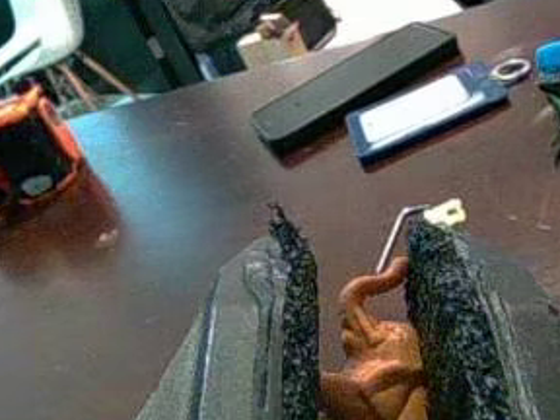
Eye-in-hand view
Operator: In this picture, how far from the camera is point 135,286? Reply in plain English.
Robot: Looks like 50.4cm.
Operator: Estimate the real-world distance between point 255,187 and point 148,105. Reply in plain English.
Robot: Around 31.0cm.
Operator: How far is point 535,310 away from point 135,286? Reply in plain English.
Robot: About 43.5cm, straight-line.
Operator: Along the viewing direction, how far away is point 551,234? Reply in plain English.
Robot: That's 35.8cm.
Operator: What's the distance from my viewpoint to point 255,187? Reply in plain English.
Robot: Somewhere near 54.5cm.
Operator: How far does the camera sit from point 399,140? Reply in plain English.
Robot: I'd say 48.8cm.
